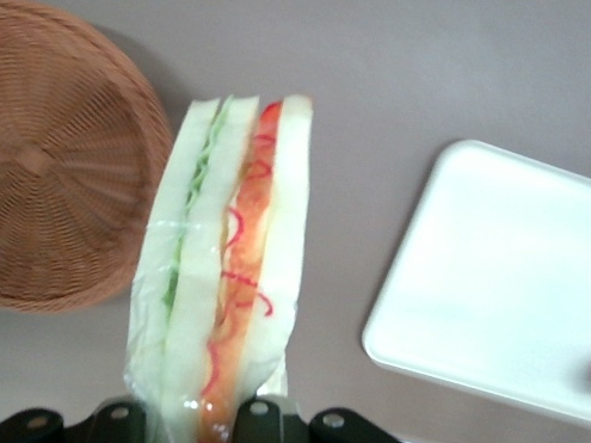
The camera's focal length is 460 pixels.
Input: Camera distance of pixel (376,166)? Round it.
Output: 19 inches
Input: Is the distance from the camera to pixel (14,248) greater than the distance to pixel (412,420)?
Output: No
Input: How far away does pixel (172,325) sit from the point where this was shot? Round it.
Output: 5 inches
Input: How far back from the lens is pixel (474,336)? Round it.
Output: 21 inches
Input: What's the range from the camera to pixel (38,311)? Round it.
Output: 18 inches
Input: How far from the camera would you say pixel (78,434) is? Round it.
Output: 4 inches
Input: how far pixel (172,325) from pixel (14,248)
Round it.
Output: 17 inches
